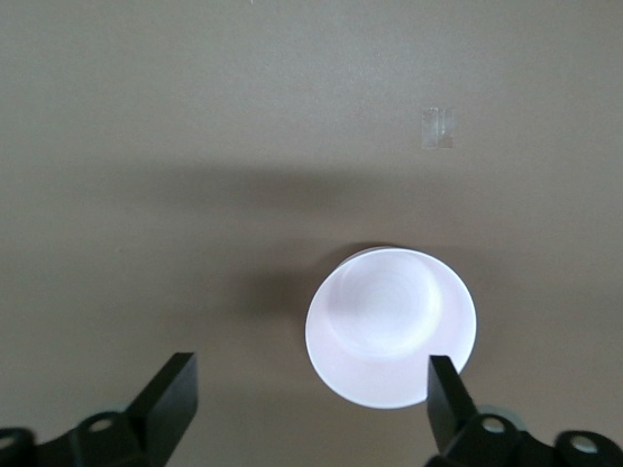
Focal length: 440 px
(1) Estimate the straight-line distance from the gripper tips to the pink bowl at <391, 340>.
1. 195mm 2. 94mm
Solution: 1.
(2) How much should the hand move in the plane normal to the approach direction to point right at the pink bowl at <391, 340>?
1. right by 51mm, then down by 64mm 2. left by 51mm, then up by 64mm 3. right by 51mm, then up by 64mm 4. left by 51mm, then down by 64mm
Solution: 1.
